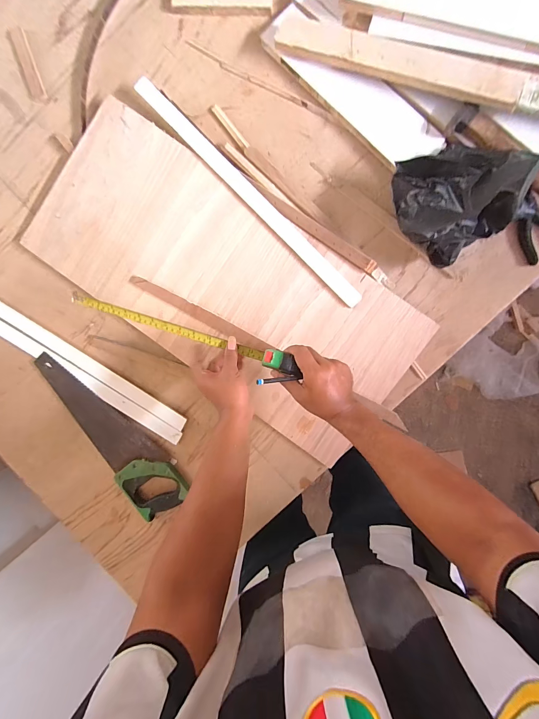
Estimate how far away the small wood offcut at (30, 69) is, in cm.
66.5
